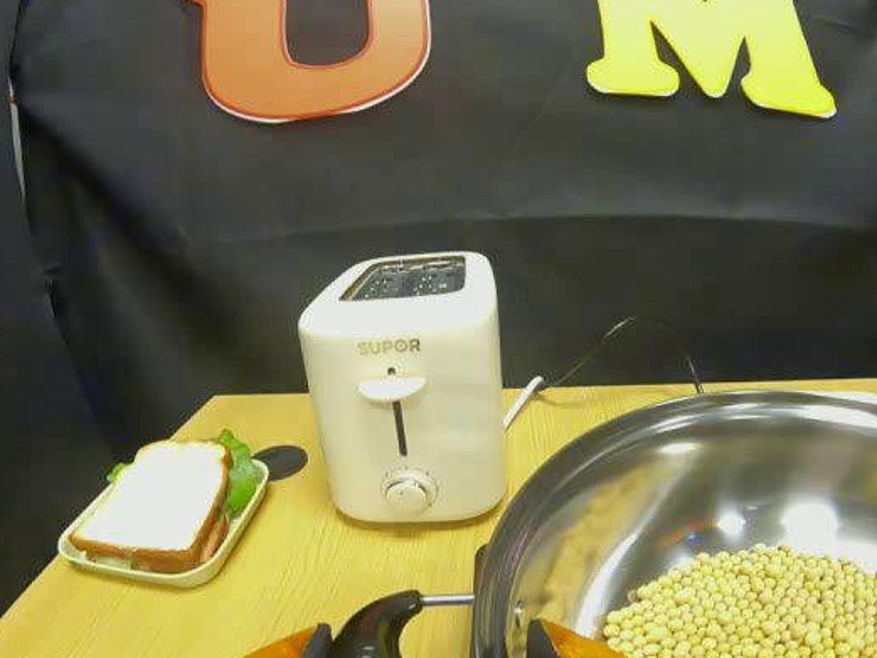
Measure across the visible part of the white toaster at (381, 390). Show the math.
Real span ≈ 12.9 cm
Opposite edges: (311, 395), (501, 383)
Span in the image = sqrt((501 - 311)^2 + (395 - 383)^2) = 190 px
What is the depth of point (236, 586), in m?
0.38
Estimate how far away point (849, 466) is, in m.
0.21
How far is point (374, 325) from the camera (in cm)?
32.8
